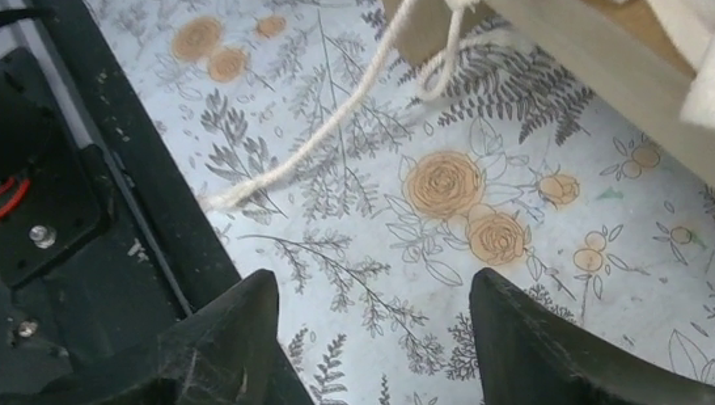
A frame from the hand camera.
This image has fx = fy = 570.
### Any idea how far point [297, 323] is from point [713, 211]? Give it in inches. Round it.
8

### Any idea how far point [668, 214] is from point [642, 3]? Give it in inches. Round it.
5

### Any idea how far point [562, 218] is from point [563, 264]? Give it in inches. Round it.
1

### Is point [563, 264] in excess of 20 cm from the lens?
yes

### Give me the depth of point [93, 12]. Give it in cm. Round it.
45

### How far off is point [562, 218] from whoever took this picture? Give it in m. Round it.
0.27

